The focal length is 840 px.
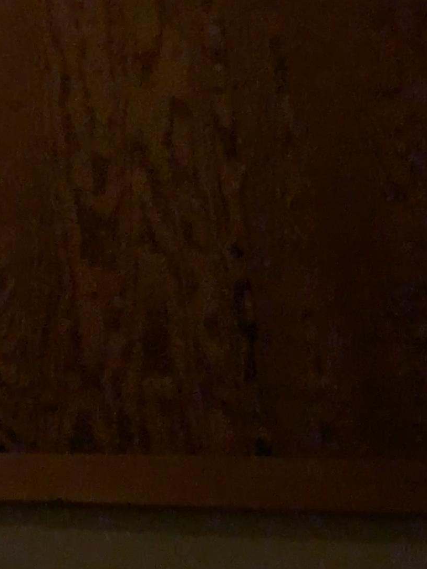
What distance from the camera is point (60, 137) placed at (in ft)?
5.46

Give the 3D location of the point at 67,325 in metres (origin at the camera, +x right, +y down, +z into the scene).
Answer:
(-0.30, 0.08, 1.71)

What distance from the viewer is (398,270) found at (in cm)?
156

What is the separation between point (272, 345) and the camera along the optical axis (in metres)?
1.63

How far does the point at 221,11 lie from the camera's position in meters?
1.57

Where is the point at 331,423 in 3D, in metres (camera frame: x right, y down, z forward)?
(0.22, 0.26, 1.62)

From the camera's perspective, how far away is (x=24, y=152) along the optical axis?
1685 mm

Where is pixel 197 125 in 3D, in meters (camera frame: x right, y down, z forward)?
(-0.03, -0.31, 1.61)

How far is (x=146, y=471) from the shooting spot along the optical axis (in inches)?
67.3

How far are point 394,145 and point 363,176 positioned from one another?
0.08 metres

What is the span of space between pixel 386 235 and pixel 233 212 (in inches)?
11.3

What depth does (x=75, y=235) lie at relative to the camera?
66.2 inches

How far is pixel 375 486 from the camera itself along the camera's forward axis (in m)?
1.62

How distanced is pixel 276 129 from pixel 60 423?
740mm

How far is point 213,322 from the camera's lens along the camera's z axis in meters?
1.65
